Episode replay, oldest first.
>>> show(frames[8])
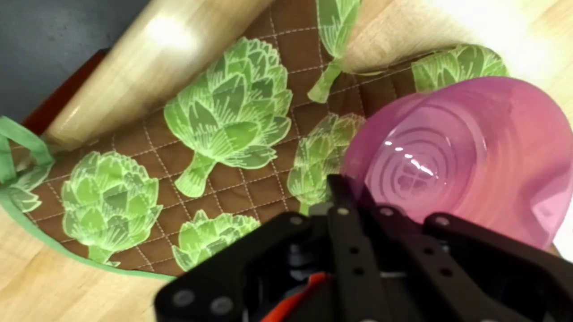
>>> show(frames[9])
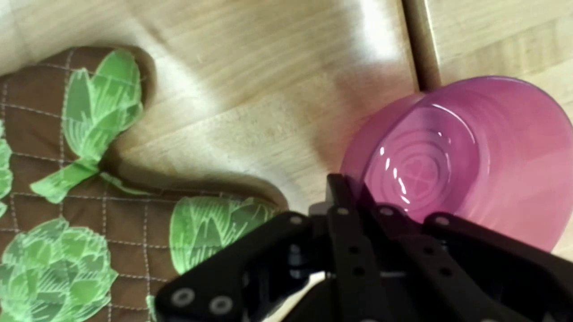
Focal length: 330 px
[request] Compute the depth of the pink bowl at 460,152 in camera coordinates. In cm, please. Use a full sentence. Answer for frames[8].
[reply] From the look of it, the pink bowl at 460,152 is 18.6 cm from the camera.
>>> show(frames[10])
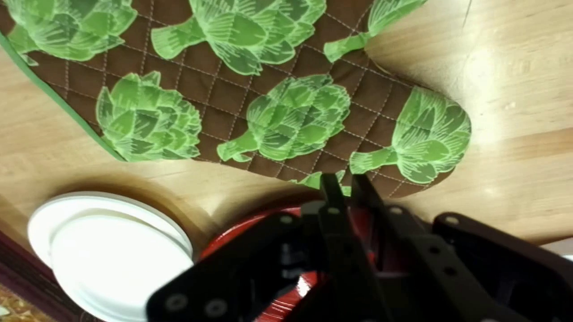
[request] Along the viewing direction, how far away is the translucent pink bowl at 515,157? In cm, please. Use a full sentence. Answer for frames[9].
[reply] The distance from the camera to the translucent pink bowl at 515,157 is 17.3 cm.
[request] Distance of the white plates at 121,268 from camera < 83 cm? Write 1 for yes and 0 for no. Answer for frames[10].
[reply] 1
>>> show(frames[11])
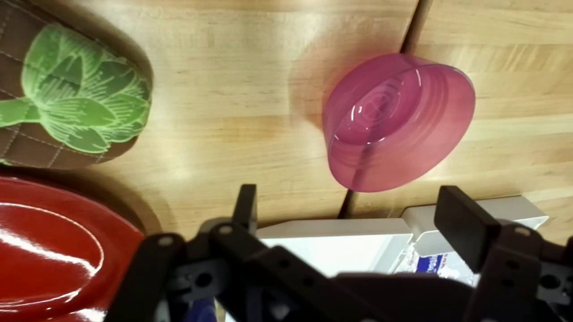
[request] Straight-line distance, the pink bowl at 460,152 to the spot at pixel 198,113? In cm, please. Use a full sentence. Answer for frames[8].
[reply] Going straight from the pink bowl at 460,152 to the spot at pixel 198,113 covers 15.1 cm.
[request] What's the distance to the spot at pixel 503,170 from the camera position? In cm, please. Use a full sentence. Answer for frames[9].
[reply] The z-distance from the camera to the spot at pixel 503,170 is 18.2 cm.
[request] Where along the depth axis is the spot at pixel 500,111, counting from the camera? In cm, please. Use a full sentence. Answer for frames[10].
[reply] The spot at pixel 500,111 lies at roughly 24.4 cm from the camera.
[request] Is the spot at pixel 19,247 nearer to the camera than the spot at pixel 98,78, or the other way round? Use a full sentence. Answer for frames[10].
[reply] When the spot at pixel 98,78 and the spot at pixel 19,247 are compared by distance to the camera, the closer is the spot at pixel 98,78.
